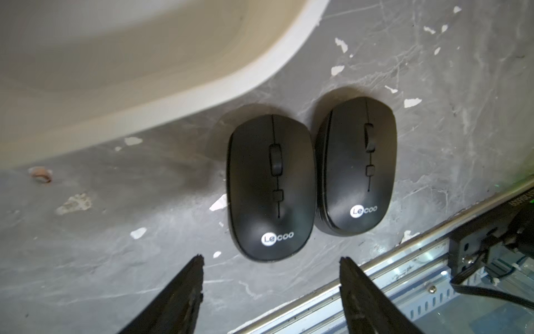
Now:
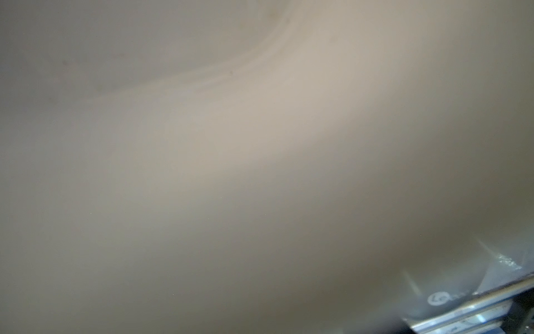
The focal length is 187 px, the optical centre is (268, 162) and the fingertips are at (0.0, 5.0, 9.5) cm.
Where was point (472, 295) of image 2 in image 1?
[416, 235]
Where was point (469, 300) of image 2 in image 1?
[415, 240]
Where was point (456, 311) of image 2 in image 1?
[406, 249]
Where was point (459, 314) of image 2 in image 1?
[409, 252]
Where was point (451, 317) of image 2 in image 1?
[403, 256]
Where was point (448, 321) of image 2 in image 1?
[402, 260]
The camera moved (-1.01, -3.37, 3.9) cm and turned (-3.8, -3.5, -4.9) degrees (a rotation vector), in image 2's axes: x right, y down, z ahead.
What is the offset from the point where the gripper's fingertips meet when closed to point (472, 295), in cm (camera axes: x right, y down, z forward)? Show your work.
In image 1: (416, 235)
Lens distortion: small
With the camera's turn undone = (416, 235) rotated by (3.8, 3.5, 4.9) degrees = (425, 237)
Disparity in y = 237 - 295 = -58 px
Pixels from centre = 237 - 162 = 75 px
Depth = (focal length * move down - pixels from centre * move ahead) / disparity = (187 * (-3.37) - 75 * 3.9) / (-58) = (-630.19 - 292.5) / (-58) = -922.69 / (-58) = 15.9 cm
Right of the camera: about 17.4 cm
Down from the camera: about 10.7 cm
From the fingertips = (right, down, depth) - fingertips = (17.4, 10.7, 15.9) - (0.0, 5.0, 9.5) = (17.4, 5.7, 6.4) cm
Would closing now pinch that exact spot? no
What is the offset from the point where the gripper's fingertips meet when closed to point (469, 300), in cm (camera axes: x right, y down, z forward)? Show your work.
In image 1: (415, 240)
Lens distortion: small
With the camera's turn undone = (415, 240) rotated by (3.8, 3.5, 4.9) degrees = (423, 242)
Disparity in y = 242 - 300 = -58 px
Pixels from centre = 242 - 162 = 80 px
Depth = (focal length * move down - pixels from centre * move ahead) / disparity = (187 * (-3.37) - 80 * 3.9) / (-58) = (-630.19 - 312) / (-58) = -942.19 / (-58) = 16.2 cm
Right of the camera: about 17.5 cm
Down from the camera: about 11.3 cm
From the fingertips = (right, down, depth) - fingertips = (17.5, 11.3, 16.2) - (0.0, 5.0, 9.5) = (17.5, 6.3, 6.7) cm
Would closing now pinch that exact spot? no
